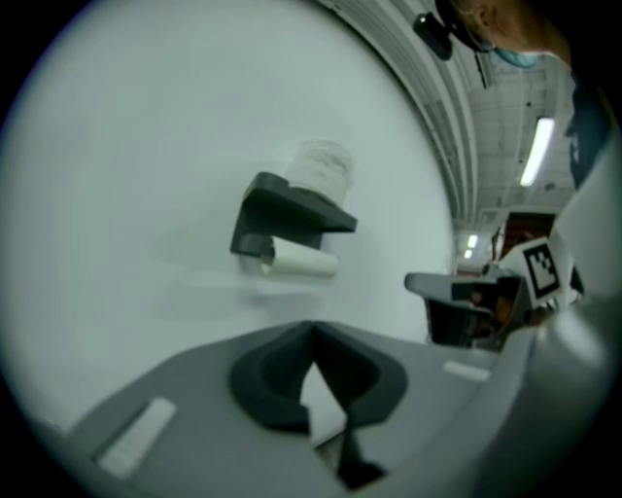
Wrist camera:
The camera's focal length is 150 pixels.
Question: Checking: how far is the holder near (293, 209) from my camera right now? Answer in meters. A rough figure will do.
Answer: Approx. 0.19 m.

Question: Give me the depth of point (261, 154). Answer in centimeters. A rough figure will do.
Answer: Approx. 22 cm.

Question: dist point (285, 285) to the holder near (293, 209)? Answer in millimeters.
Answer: Approx. 138 mm.

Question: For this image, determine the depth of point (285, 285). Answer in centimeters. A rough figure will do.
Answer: Approx. 26 cm.

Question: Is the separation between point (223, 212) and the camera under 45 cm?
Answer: Yes.

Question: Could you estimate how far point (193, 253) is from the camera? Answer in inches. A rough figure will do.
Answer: Approx. 7 in.

